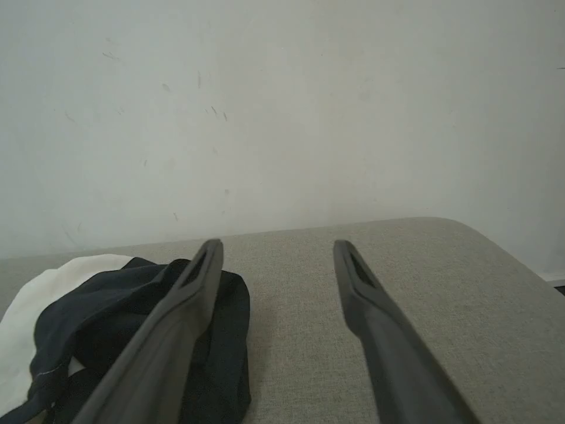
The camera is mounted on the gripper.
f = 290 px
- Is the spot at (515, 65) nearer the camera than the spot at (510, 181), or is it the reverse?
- the spot at (515, 65)
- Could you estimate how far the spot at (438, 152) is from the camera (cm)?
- roughly 56.4 centimetres
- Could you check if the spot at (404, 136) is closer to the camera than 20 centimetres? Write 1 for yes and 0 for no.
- 0
